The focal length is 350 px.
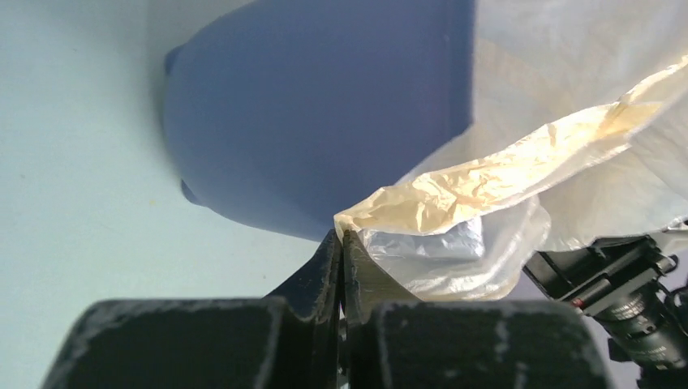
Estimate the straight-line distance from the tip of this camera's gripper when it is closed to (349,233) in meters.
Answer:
0.015

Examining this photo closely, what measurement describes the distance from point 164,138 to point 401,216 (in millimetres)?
263

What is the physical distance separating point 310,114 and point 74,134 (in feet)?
0.638

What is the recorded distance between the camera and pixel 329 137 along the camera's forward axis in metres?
0.182

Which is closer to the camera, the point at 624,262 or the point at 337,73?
the point at 337,73

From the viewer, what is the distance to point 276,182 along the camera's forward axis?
219 millimetres

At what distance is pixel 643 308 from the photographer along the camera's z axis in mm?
319

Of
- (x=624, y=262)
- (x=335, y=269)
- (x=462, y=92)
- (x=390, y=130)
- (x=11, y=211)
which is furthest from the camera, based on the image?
(x=624, y=262)

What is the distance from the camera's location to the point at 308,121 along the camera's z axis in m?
0.189

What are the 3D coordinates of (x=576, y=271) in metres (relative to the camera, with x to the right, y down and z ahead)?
(0.216, 0.071, 0.324)

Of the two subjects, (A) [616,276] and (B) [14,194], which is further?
(A) [616,276]

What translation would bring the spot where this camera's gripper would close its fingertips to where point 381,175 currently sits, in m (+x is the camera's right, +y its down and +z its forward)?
(0.019, -0.027, 0.019)

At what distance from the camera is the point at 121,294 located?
28.9 centimetres

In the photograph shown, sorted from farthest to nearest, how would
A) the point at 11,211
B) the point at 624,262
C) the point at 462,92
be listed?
the point at 624,262 → the point at 11,211 → the point at 462,92

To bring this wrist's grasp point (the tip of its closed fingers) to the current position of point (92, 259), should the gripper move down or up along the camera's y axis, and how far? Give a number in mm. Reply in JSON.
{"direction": "down", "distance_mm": 32}

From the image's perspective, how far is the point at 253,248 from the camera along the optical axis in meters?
0.413

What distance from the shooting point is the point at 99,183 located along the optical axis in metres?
0.271

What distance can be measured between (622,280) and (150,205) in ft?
1.392

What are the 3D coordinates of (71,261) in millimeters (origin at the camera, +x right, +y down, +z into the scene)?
(-205, 49, 258)

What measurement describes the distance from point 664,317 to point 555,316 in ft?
1.364

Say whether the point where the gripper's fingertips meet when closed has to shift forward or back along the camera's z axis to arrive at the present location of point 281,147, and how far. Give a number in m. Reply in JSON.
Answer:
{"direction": "forward", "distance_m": 0.056}

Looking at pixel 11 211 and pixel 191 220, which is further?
pixel 191 220

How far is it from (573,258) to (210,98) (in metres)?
0.343

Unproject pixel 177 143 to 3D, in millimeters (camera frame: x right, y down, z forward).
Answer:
(-139, -43, 285)

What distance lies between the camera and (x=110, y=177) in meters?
0.278

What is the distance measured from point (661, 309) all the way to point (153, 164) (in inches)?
19.13

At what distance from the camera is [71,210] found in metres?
0.257
